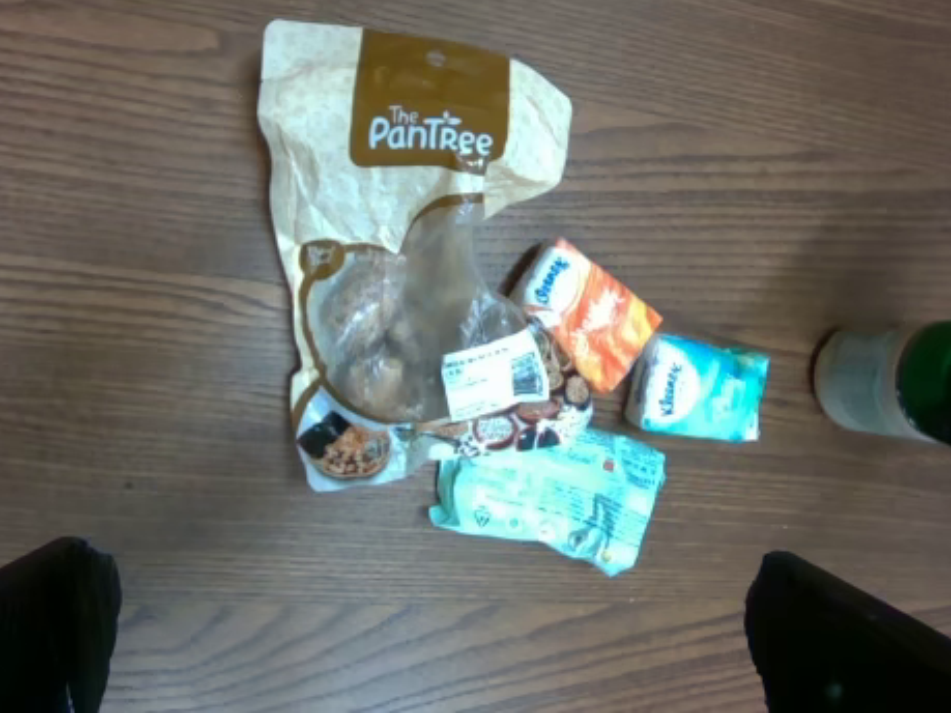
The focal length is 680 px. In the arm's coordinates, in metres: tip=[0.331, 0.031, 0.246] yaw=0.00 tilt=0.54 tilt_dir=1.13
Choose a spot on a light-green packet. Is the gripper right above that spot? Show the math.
Light-green packet: pixel (568, 496)
Spot straight below the gripper: (299, 424)
Error right in the image ≈ 0.135 m
Error up in the image ≈ -0.038 m
Image right, in the arm's axes = (cos(yaw), sin(yaw)) = (cos(0.00), sin(0.00)) = (1.000, 0.000)
Image up, in the arm's axes = (-sin(yaw), cos(yaw)) = (0.000, 1.000)
Move = error right · image right + error up · image up = 0.135 · (1.000, 0.000) + (-0.038) · (0.000, 1.000) = (0.135, -0.038) m
Target = tip + move = (0.331, 0.031) + (0.135, -0.038) = (0.466, -0.007) m
Distance to move = √(0.135² + (-0.038)²) = 0.140 m
Lined up (within 0.02 m)? 0.140 ≥ 0.02, so no
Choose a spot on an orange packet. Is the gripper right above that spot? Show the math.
Orange packet: pixel (599, 322)
Spot straight below the gripper: (299, 424)
Error right in the image ≈ 0.152 m
Error up in the image ≈ 0.052 m
Image right, in the arm's axes = (cos(yaw), sin(yaw)) = (cos(0.00), sin(0.00)) = (1.000, 0.000)
Image up, in the arm's axes = (-sin(yaw), cos(yaw)) = (0.000, 1.000)
Move = error right · image right + error up · image up = 0.152 · (1.000, 0.000) + 0.052 · (0.000, 1.000) = (0.152, 0.052) m
Target = tip + move = (0.331, 0.031) + (0.152, 0.052) = (0.483, 0.083) m
Distance to move = √(0.152² + 0.052²) = 0.161 m
Lined up (within 0.02 m)? 0.161 ≥ 0.02, so no
